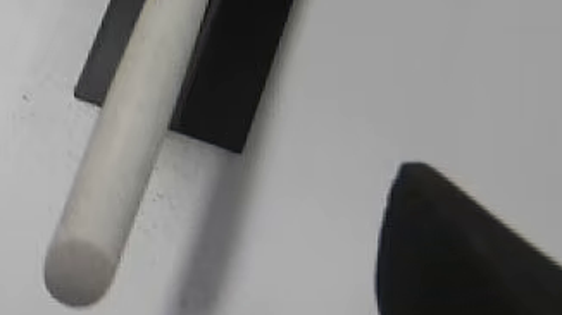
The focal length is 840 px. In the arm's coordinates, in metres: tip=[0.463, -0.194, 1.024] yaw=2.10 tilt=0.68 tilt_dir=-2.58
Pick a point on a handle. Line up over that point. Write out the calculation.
Handle: at (116, 167)
Spot straight below the gripper: (176, 262)
Offset right in the image ≈ -0.014 m
Offset up in the image ≈ 0.022 m
Image right, in the arm's axes = (cos(yaw), sin(yaw)) = (cos(2.10), sin(2.10)) = (-0.505, 0.863)
Image up, in the arm's axes = (-sin(yaw), cos(yaw)) = (-0.863, -0.505)
Move = offset right × image right + offset up × image up = -0.014 × (-0.505, 0.863) + 0.022 × (-0.863, -0.505) = (-0.012, -0.023) m
Goal = tip + move = (0.463, -0.194) + (-0.012, -0.023) = (0.451, -0.217) m
Length of the move = √((-0.012)² + (-0.023)²) = 0.026 m
Lined up already (within 0.02 m)? 0.026 ≥ 0.02, so no
